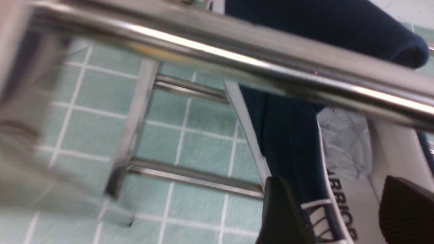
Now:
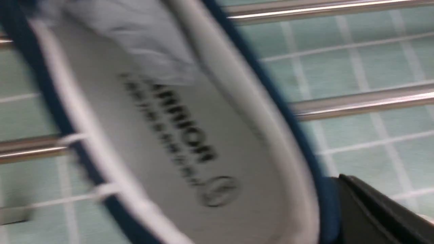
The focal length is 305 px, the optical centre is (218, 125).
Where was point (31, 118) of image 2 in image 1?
[157, 139]
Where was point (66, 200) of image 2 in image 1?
[162, 219]
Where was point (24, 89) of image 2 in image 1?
[159, 115]
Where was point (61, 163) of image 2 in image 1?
[169, 186]
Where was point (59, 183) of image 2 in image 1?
[163, 202]
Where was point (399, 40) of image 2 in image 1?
out of view
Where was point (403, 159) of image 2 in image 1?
out of view
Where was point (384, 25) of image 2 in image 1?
out of view
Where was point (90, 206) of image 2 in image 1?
[181, 232]
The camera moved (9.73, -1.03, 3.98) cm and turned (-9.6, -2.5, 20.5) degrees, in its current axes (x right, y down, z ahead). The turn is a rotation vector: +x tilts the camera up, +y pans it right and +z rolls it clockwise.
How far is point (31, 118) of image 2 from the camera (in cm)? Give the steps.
In image 1: (157, 139)
Lens distortion: small
With the camera's turn undone = (157, 139) rotated by (9.6, 2.5, -20.5) degrees = (170, 107)
Disparity in x = 170 - 31 = 139 px
Pixels from centre = 170 - 218 = -48 px
Depth = (focal length * move right - pixels from centre * move ahead) / disparity = (305 * 9.73 - (-48) * 3.98) / 139 = (2967.65 - (-191.04)) / 139 = 3158.69 / 139 = 22.7 cm
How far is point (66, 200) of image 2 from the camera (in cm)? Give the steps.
In image 1: (162, 219)
Lens distortion: small
With the camera's turn undone = (162, 219) rotated by (9.6, 2.5, -20.5) degrees = (203, 177)
Disparity in x = 203 - 66 = 137 px
Pixels from centre = 203 - 218 = -15 px
Depth = (focal length * move right - pixels from centre * move ahead) / disparity = (305 * 9.73 - (-15) * 3.98) / 137 = (2967.65 - (-59.7)) / 137 = 3027.35 / 137 = 22.1 cm
